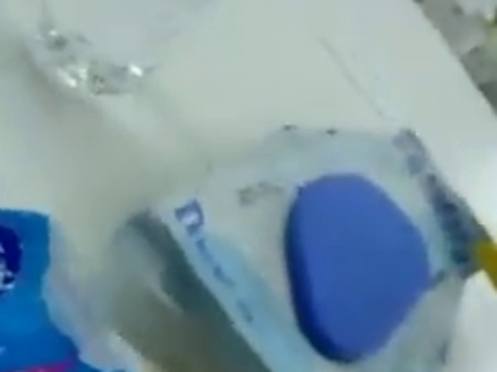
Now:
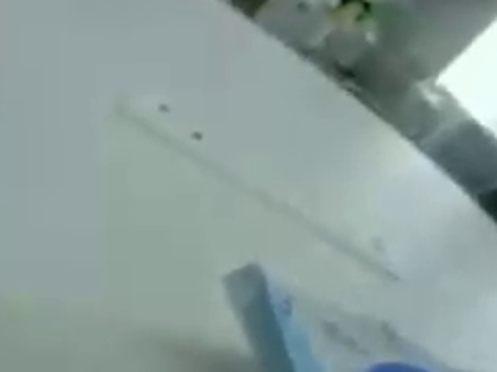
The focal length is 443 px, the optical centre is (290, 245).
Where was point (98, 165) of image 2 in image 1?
[303, 77]
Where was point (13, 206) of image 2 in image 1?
[239, 79]
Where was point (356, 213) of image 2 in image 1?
[477, 204]
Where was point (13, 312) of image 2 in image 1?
[231, 155]
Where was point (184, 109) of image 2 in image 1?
[366, 62]
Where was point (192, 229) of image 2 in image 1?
hidden
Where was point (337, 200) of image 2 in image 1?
[466, 187]
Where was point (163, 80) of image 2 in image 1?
[352, 32]
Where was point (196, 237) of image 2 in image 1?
hidden
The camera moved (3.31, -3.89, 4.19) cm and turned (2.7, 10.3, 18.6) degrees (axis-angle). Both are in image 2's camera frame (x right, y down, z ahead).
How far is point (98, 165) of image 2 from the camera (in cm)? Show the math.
Match in image 1: (303, 77)
Lens distortion: too large to triangulate
Depth by eye ≈ 22.1 cm
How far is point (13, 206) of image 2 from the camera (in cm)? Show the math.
Match in image 1: (239, 79)
Lens distortion: too large to triangulate
Depth by eye ≈ 16.4 cm
